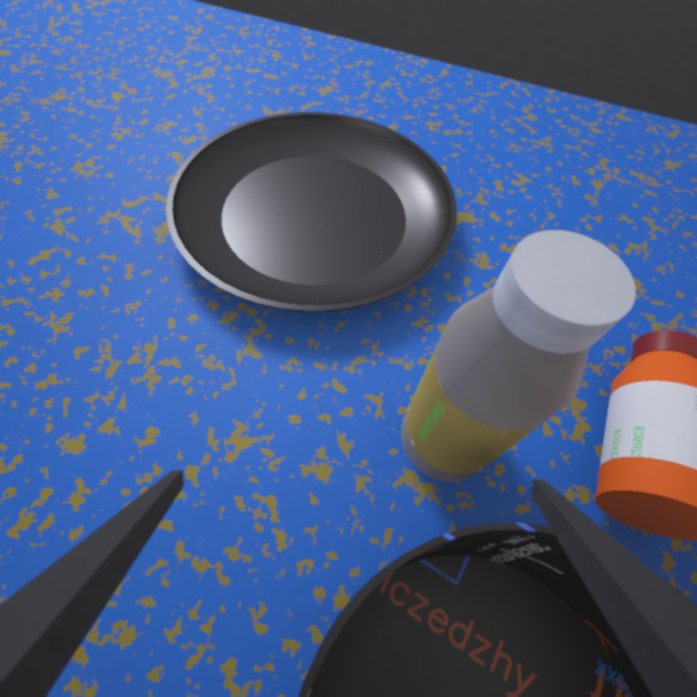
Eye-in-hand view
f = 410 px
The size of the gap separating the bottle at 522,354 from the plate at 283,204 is 54 mm.
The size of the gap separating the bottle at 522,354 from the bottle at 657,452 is 43 mm.
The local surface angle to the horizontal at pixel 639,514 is 90 degrees.
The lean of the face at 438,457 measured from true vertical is 0 degrees.
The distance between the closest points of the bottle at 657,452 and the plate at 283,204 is 109 mm.
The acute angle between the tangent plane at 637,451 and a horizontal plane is 52 degrees.
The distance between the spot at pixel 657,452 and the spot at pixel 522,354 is 105 mm.
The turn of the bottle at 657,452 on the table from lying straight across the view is 65 degrees.
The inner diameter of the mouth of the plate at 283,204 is 176 mm.
